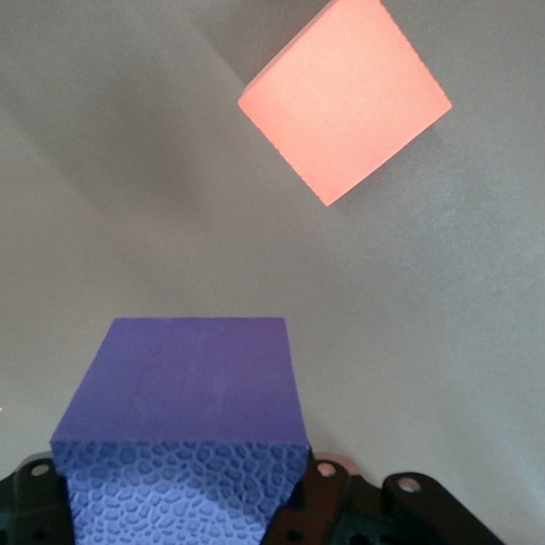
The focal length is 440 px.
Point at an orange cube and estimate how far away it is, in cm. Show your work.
Pixel: (348, 93)
Endpoints: (295, 37), (393, 154)
Apparent span = √((393 - 295)² + (154 - 37)²) = 153 px
Real span ≈ 6.1 cm
Distance = focal length · real span / apparent span = 440 · 6.1 / 153 = 17.5 cm
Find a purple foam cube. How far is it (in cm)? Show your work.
Pixel: (181, 443)
Endpoints: (56, 431), (304, 431)
Apparent span = 304 - 56 = 248 px
Real span ≈ 5.8 cm
Distance = focal length · real span / apparent span = 440 · 5.8 / 248 = 10.3 cm
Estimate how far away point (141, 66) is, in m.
0.231
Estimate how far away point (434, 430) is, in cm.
33.7
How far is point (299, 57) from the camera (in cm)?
16.7
